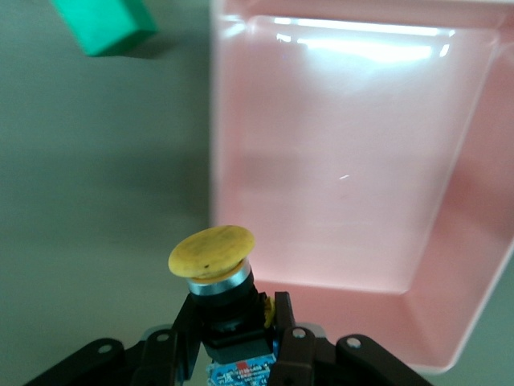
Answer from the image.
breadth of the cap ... 39 millimetres
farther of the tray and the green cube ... the tray
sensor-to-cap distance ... 135 millimetres
